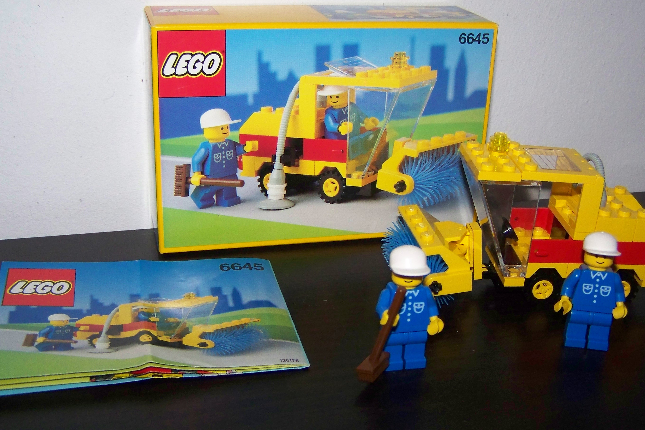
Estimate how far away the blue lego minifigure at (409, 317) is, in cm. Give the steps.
Opposite edges: (398, 246), (419, 368)
Physical span across the view ~ 3.9 cm
Span in the image = sqrt((419 - 398)**2 + (368 - 246)**2) = 124 px
Focal length ~ 800 px
Depth = focal length * physical span / span in the image = 800 * 3.9 / 124 = 25.2 cm
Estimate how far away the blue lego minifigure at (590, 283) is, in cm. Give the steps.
Opposite edges: (610, 233), (565, 346)
Physical span across the view ~ 4.2 cm
Span in the image = sqrt((610 - 565)**2 + (346 - 233)**2) = 122 px
Depth = focal length * physical span / span in the image = 800 * 4.2 / 122 = 27.5 cm
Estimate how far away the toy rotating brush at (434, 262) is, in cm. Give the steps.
Opposite edges: (385, 232), (453, 298)
Physical span across the view ~ 3.7 cm
Span in the image = sqrt((453 - 385)**2 + (298 - 232)**2) = 95 px
Depth = focal length * physical span / span in the image = 800 * 3.7 / 95 = 31.2 cm
